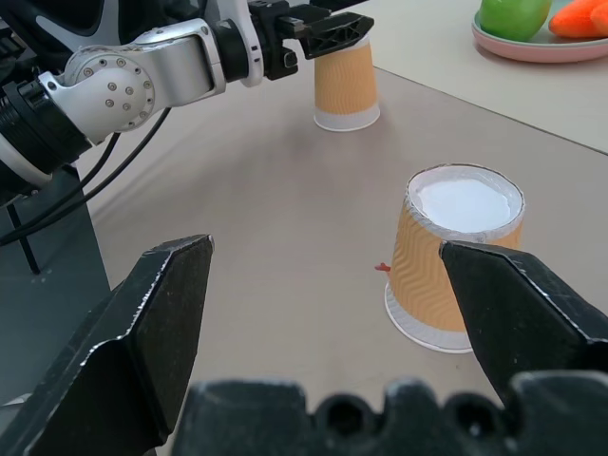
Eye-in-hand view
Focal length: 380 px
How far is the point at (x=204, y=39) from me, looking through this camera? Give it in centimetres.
28.6cm
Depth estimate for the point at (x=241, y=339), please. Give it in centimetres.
22.9cm
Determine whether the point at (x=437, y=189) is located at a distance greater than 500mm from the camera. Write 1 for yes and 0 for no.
0
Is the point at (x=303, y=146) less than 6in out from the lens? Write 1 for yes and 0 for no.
0
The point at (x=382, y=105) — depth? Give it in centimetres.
42.0cm
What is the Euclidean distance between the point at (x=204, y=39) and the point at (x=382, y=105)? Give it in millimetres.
214mm
